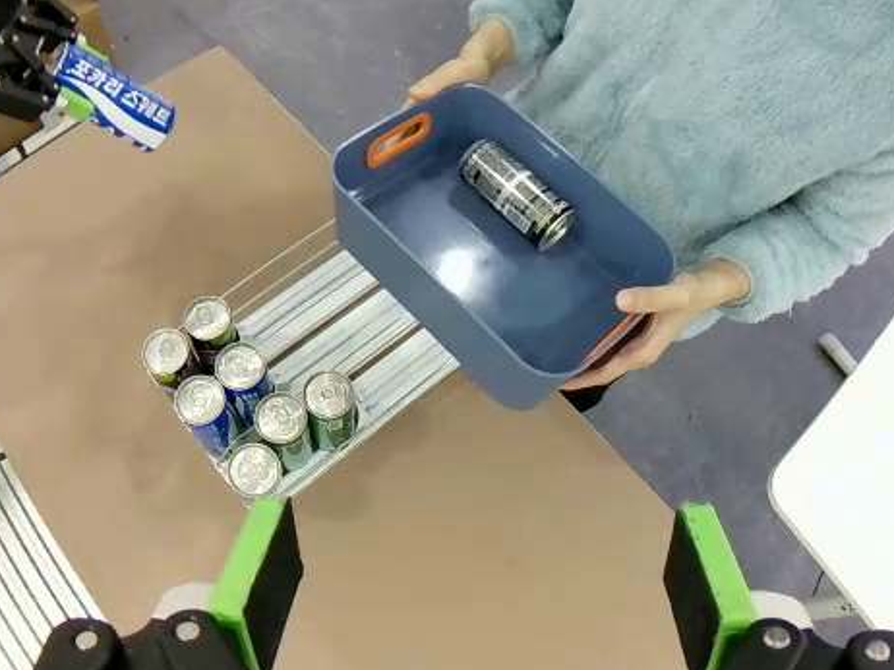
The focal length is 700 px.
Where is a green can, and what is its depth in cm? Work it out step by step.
Location: (281, 419)
Opposite edges: (265, 443), (307, 415)
Size in pixels = √((307 − 265)² + (443 − 415)²) = 50 px
True size ≈ 4.9 cm
Distance = focal length × true size ÷ size in pixels = 700 × 4.9 ÷ 50 = 68.6 cm
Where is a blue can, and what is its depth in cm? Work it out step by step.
Location: (242, 374)
Opposite edges: (226, 393), (267, 371)
Size in pixels = √((267 − 226)² + (393 − 371)²) = 47 px
True size ≈ 4.7 cm
Distance = focal length × true size ÷ size in pixels = 700 × 4.7 ÷ 47 = 70.0 cm
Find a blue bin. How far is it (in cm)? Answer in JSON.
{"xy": [525, 316], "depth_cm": 64.8}
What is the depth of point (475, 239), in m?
0.671
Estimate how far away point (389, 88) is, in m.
2.185
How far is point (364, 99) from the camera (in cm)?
214.5
